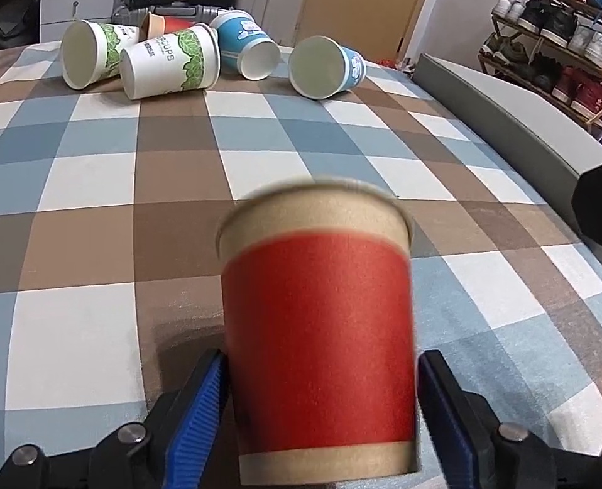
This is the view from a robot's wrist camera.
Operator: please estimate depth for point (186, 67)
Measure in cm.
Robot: ~31.2 centimeters
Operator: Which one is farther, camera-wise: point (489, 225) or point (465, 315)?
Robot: point (489, 225)
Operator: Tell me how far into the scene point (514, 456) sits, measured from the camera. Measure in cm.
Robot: ~6.3 centimeters
